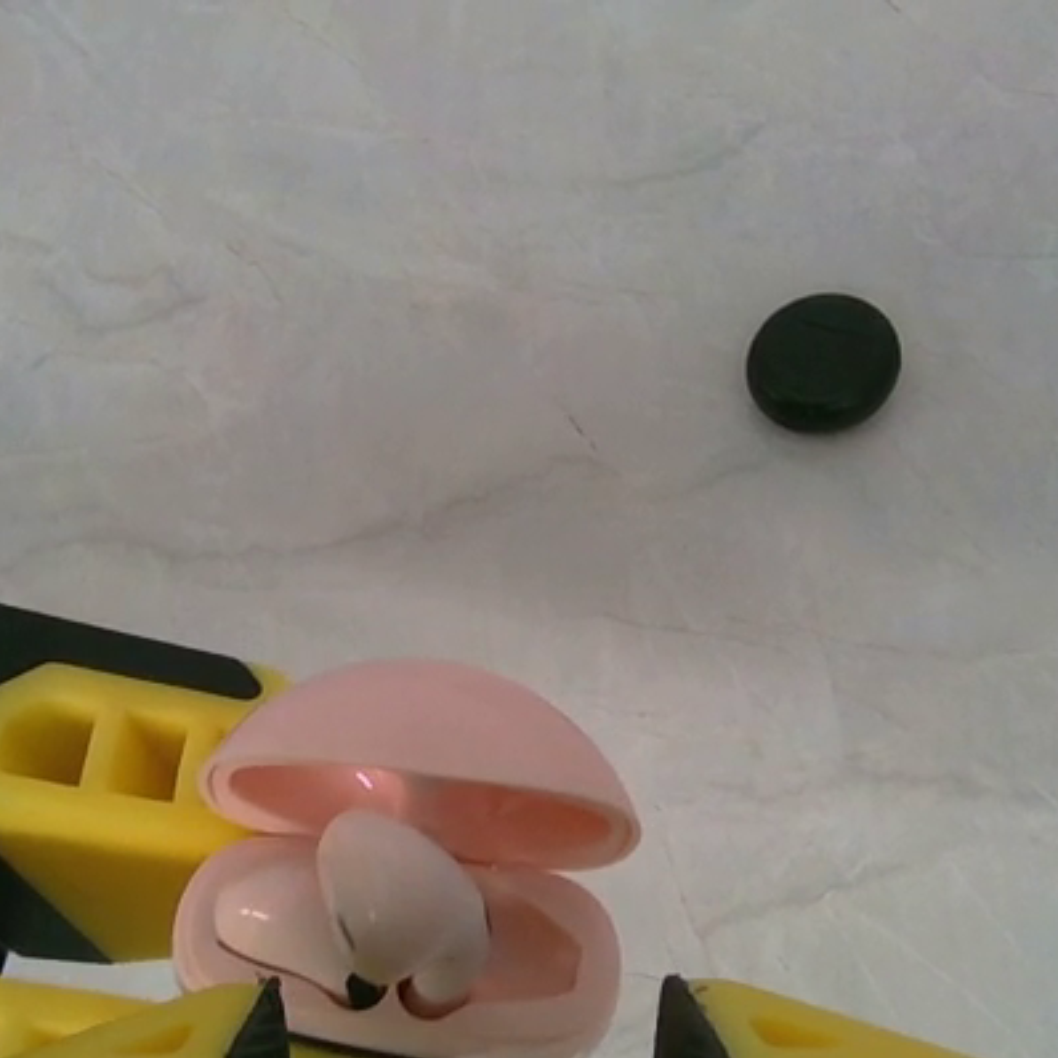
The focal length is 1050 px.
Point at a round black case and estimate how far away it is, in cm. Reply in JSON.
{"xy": [825, 360], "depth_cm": 34.5}
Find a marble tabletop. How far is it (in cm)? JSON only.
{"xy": [1000, 692], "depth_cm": 31.6}
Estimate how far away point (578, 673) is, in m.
0.36
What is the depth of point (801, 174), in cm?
38.9
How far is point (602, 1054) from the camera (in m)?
0.32
